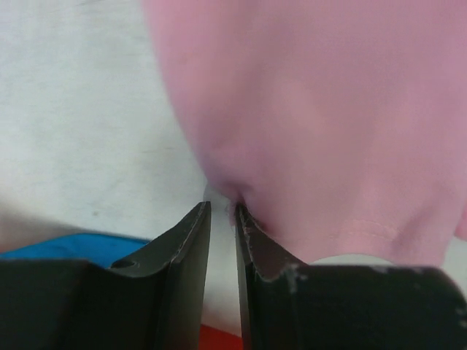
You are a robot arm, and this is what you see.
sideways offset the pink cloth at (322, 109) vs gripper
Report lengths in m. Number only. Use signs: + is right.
0.042
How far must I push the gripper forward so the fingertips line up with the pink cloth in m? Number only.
0.015
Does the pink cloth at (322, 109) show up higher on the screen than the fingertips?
yes
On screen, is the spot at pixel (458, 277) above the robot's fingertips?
no
